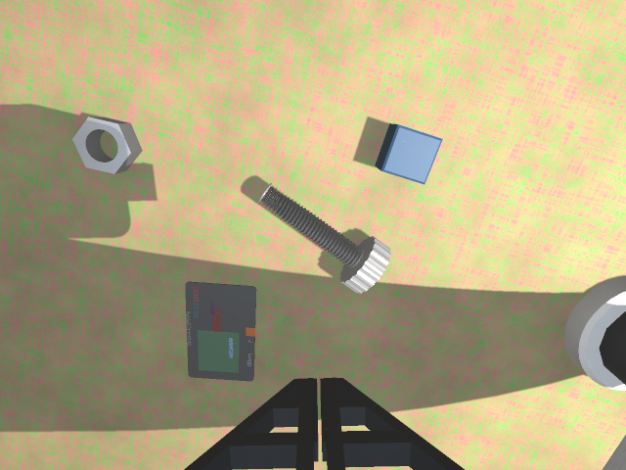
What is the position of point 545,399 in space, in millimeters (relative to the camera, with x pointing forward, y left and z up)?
(315, -194, -137)

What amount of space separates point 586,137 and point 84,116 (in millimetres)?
334

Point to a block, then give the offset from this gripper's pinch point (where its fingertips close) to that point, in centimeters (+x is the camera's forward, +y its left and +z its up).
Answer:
[408,153], offset (12.6, -5.6, 8.9)

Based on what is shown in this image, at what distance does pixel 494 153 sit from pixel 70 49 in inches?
11.13

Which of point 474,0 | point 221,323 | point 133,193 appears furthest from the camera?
point 221,323

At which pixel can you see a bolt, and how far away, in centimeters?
(357,258), 25.0 centimeters

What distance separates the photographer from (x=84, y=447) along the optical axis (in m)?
0.335

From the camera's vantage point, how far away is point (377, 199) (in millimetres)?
265

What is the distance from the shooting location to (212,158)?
0.845 ft

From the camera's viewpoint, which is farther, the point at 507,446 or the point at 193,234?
the point at 507,446

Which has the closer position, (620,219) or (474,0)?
(474,0)

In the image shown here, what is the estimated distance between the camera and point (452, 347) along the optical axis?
11.82 inches

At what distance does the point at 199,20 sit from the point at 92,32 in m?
0.068

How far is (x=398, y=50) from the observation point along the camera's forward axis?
23.6cm

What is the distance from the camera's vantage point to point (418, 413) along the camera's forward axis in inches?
12.60

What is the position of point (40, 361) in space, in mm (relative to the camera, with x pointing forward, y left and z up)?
(308, 223, -104)

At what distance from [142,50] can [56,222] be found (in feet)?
0.450

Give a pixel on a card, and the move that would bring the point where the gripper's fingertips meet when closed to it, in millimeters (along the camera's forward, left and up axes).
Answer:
(220,330), offset (196, 74, -35)

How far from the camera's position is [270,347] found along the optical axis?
30.2 cm

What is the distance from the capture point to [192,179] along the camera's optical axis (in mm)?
262

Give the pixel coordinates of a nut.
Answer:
[94,148]
